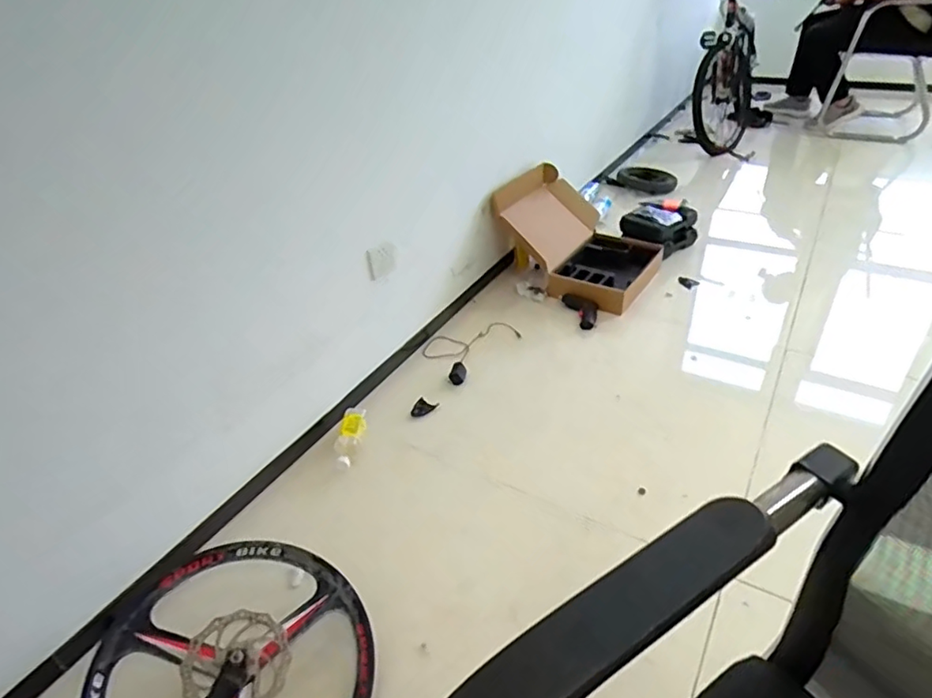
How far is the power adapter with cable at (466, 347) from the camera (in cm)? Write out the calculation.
Edges: (448, 379), (515, 327)
Actual span ≈ 25.6 cm
Span in the image = √((515 - 448)² + (379 - 327)²) = 85 px
Focal length ≈ 580 px
Distance from the camera = focal length × actual span / span in the image = 580 × 25.6 / 85 = 174.7 cm
